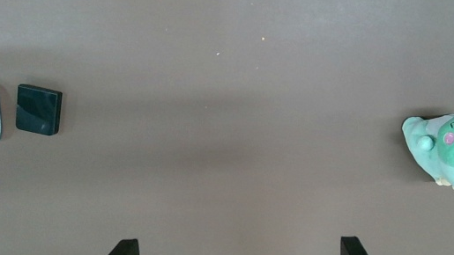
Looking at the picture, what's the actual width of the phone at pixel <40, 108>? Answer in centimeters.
7.9 centimeters.

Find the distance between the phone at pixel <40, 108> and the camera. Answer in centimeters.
61.3 centimeters.

